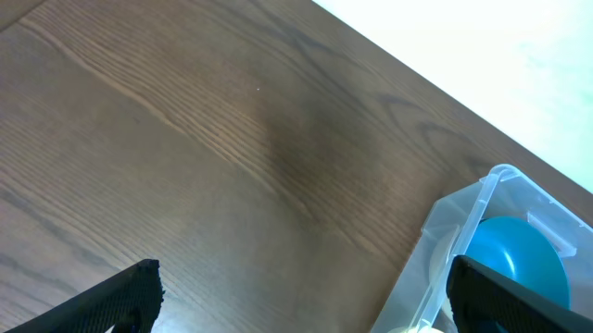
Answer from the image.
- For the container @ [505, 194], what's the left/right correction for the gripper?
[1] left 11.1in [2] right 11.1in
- [2] right 11.1in
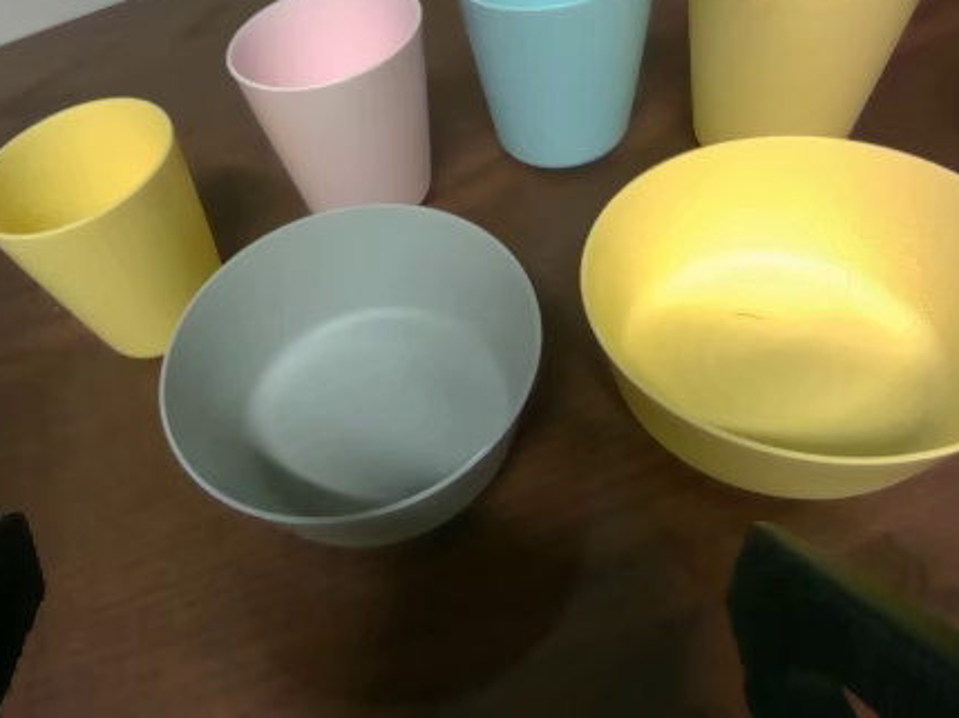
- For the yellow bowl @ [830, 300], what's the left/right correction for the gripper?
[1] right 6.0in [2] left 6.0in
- [1] right 6.0in
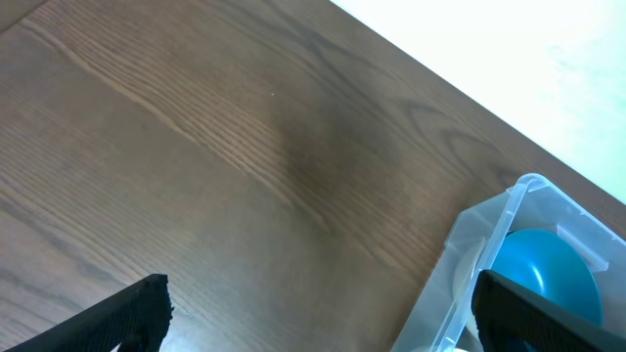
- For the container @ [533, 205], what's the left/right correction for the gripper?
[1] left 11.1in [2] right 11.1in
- [2] right 11.1in
